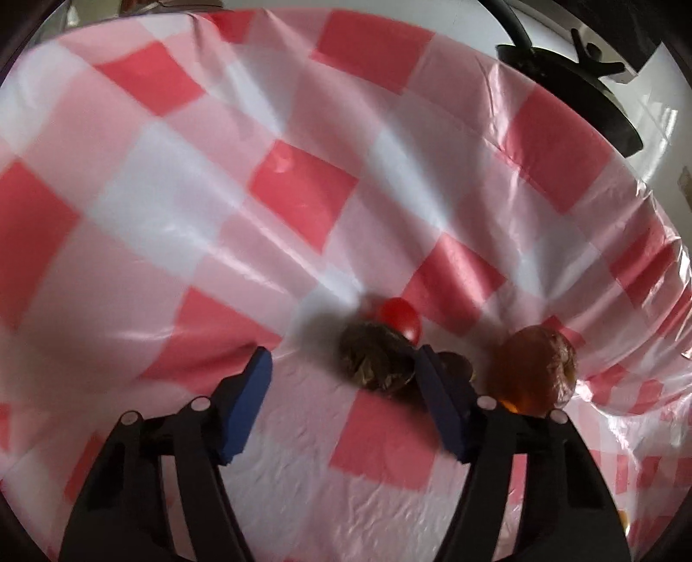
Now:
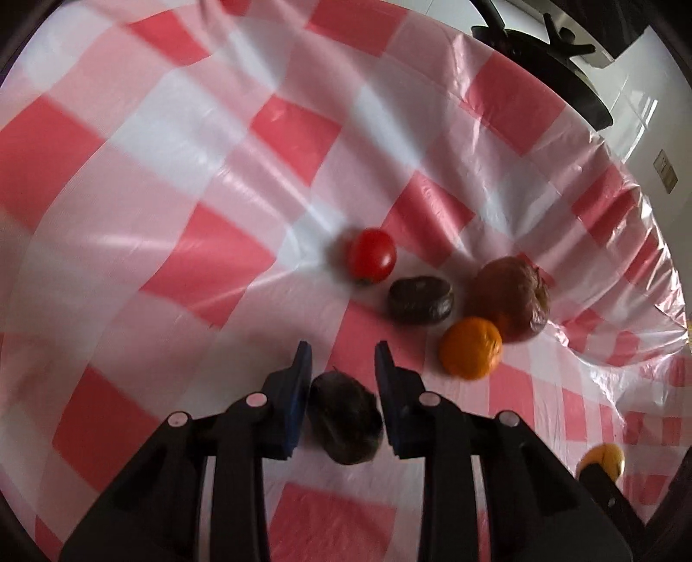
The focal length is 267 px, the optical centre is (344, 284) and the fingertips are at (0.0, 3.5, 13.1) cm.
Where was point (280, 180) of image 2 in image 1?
[284, 251]
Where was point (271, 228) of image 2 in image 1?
[276, 309]
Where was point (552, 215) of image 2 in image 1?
[589, 276]
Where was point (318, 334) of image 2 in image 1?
[327, 420]
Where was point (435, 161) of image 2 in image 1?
[465, 220]
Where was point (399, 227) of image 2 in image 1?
[422, 293]
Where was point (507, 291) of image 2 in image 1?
[535, 368]
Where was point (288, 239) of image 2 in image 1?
[296, 319]
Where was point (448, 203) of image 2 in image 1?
[477, 268]
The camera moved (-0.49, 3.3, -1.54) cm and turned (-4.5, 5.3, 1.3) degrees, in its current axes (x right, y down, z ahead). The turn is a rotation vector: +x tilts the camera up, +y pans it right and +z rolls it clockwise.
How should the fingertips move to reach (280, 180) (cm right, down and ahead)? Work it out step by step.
Same point in image 1: (284, 251)
Lens distortion: too large to triangulate
Depth ≈ 13.9 cm
Right of the camera ≈ -3.7 cm
Down from the camera ≈ -5.9 cm
Offset = (right, down, depth) - fingertips = (-3.7, -5.9, 13.9) - (0.0, 3.5, 13.1) = (-3.7, -9.4, 0.8) cm
Would closing now pinch that exact spot? no
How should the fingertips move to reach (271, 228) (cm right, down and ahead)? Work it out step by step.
Same point in image 1: (276, 309)
Lens distortion: small
With the camera's turn undone = (276, 309) rotated by (4.5, -5.3, -1.3) degrees = (250, 290)
Disparity in y = 290 - 228 = 62 px
Pixels from centre = 290 - 284 = 6 px
Depth = (focal length · move down - pixels from centre · move ahead) / disparity = (267 · 3.3 - 6 · (-1.54)) / 62 = (881.1 - (-9.24)) / 62 = 890.34 / 62 = 14.4 cm
Right of the camera ≈ -4.1 cm
Down from the camera ≈ -3.2 cm
Offset = (right, down, depth) - fingertips = (-4.1, -3.2, 14.4) - (0.0, 3.5, 13.1) = (-4.1, -6.7, 1.3) cm
Would closing now pinch that exact spot? no
